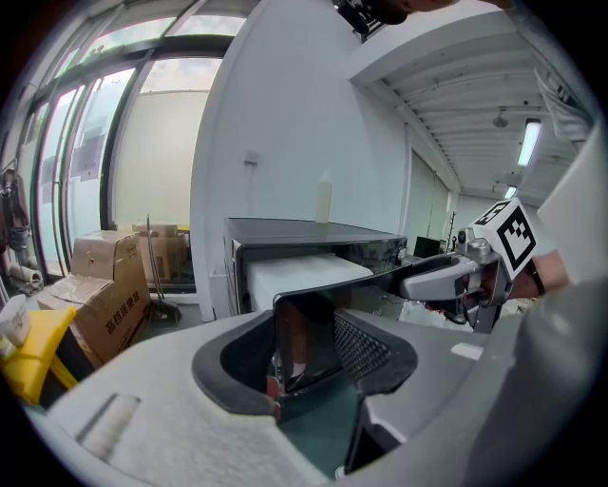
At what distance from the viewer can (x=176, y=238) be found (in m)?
1.14

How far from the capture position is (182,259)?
1.31m

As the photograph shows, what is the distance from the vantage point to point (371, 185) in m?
1.37

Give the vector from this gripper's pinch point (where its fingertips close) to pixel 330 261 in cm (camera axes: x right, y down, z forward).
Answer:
(2.5, -3.0, 7.4)

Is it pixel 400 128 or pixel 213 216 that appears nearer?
pixel 213 216

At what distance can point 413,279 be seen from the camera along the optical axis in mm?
132

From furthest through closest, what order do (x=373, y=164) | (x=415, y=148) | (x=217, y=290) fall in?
(x=415, y=148) → (x=373, y=164) → (x=217, y=290)

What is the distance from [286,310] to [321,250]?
0.18 metres

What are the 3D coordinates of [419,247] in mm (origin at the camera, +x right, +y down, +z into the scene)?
(1889, 77, 2000)

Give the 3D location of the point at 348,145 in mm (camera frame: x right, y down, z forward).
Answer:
(396, -898, 1134)

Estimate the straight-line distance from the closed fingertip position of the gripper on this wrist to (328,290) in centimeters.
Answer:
2.2

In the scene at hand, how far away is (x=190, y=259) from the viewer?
4.564ft

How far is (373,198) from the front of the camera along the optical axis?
4.664 ft

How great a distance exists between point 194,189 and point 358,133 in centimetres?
147.7

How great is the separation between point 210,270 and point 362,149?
168.7cm

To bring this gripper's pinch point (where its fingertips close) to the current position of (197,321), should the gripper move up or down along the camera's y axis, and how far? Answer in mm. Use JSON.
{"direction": "down", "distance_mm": 569}

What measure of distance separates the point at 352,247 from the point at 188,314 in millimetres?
1389

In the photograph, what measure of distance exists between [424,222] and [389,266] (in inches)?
127.86

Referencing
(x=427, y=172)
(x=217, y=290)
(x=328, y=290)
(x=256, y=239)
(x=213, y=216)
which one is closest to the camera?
(x=328, y=290)

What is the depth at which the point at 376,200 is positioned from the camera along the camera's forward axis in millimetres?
1451

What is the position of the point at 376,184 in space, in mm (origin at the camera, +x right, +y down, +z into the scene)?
(779, -642, 1398)

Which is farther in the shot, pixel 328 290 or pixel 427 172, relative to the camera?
pixel 427 172

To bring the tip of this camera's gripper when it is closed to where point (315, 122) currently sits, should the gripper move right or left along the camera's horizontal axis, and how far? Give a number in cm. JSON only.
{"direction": "right", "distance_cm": 8.1}

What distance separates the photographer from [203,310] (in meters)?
0.90

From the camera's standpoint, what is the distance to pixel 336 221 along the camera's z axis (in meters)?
1.26

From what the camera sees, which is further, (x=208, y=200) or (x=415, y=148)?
(x=415, y=148)

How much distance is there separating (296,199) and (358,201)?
2.153 ft
